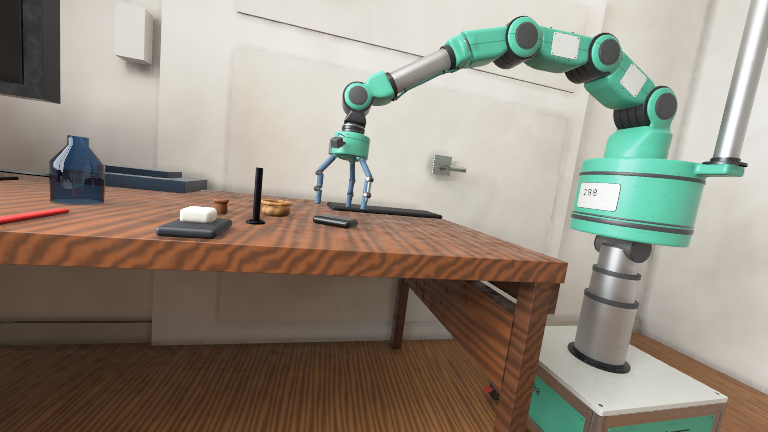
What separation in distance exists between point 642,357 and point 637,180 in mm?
750

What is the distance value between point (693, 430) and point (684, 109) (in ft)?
6.83

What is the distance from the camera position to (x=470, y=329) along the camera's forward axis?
903 millimetres

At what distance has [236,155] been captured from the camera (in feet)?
4.44

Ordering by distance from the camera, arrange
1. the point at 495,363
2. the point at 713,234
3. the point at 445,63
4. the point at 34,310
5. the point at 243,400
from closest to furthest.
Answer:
the point at 495,363
the point at 445,63
the point at 243,400
the point at 34,310
the point at 713,234

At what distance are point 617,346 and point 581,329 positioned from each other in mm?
113

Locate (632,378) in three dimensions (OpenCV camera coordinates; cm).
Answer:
(84.9, 55.5, 102.6)

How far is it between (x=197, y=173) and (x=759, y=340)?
304.2 centimetres

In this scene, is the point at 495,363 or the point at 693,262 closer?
the point at 495,363

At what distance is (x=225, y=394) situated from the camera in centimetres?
115.6

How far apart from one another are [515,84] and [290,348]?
1839 millimetres

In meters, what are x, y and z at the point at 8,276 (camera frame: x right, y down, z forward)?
(-1.586, 0.256, 1.268)

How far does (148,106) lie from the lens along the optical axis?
51.32 inches

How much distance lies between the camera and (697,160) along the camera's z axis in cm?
198.2

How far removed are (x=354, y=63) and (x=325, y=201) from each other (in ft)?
2.21

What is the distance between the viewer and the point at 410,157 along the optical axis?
155.6cm

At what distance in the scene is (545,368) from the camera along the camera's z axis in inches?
40.97

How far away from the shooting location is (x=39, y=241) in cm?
43.9

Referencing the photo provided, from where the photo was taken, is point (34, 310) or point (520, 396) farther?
point (34, 310)

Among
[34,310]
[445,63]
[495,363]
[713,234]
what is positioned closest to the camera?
[495,363]

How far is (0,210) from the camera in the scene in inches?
21.17

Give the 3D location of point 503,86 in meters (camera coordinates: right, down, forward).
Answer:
(0.654, -0.708, 1.641)

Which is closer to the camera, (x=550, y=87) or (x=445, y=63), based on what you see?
(x=445, y=63)
